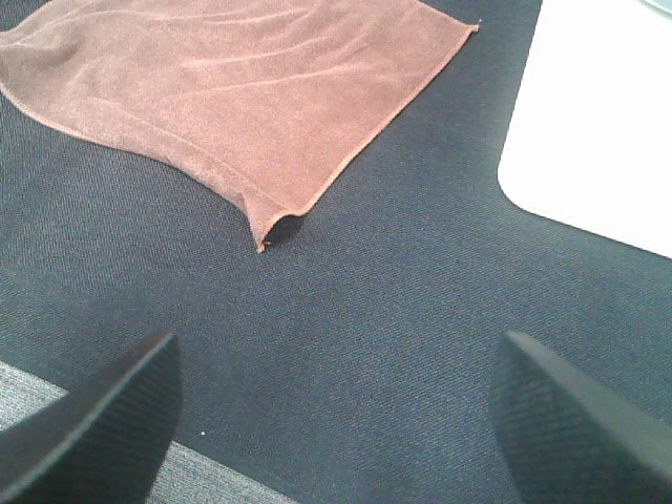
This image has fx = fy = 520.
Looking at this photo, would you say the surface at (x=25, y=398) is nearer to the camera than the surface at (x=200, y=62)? Yes
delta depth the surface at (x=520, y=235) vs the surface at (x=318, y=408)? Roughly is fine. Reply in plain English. The surface at (x=520, y=235) is 68 mm farther back.
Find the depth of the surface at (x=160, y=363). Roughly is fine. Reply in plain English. It's 102 mm away.
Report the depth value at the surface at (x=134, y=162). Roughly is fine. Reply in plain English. 406 mm.
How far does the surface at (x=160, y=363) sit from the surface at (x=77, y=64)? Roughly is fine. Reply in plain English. Straight line: 422 mm.
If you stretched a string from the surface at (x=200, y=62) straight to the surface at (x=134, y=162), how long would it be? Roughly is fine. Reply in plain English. Roughly 113 mm in a straight line.
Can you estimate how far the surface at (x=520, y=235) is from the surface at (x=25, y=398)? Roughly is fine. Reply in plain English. Estimated: 348 mm.
